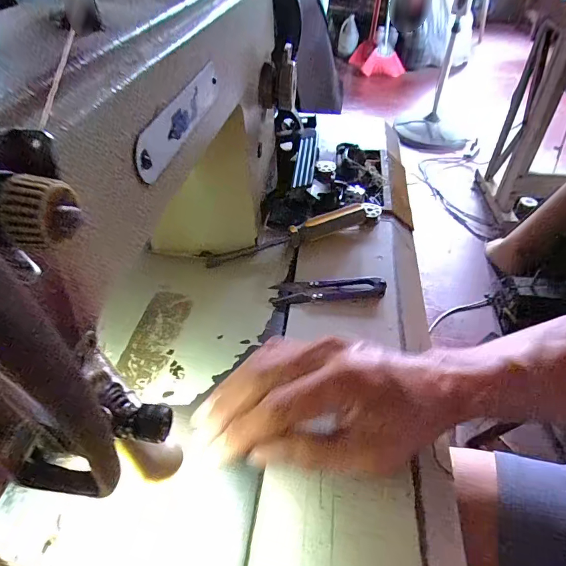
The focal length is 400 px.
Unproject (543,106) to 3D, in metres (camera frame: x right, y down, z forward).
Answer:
(1.063, -0.722, 1.618)

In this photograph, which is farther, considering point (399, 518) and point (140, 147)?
point (399, 518)

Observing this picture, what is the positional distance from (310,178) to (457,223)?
1614mm

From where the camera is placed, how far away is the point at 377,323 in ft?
1.088

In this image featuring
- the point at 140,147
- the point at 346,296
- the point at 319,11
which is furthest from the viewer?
the point at 319,11

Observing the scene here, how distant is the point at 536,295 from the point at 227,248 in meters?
1.160

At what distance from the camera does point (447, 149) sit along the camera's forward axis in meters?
2.189

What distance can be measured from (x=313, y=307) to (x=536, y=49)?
1776mm

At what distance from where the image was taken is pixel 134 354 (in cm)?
30.6

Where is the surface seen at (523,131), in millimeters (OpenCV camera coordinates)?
(1080, -681, 1782)

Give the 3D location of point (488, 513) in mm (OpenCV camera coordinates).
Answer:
(195, 219, 377)

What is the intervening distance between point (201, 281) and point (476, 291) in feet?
4.486

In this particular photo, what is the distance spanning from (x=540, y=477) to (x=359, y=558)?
0.908 feet

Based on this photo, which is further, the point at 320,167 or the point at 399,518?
the point at 320,167

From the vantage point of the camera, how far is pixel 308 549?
8.47 inches

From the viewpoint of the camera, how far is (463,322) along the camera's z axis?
4.501 feet

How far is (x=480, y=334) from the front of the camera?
131.9 centimetres

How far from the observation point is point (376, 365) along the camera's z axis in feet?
0.683

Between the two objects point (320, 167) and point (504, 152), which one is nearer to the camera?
point (320, 167)

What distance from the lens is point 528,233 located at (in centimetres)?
146.9

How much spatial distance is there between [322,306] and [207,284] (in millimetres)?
106

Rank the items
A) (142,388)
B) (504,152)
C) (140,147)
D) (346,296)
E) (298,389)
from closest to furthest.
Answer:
1. (140,147)
2. (298,389)
3. (142,388)
4. (346,296)
5. (504,152)

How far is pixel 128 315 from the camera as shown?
0.338 m
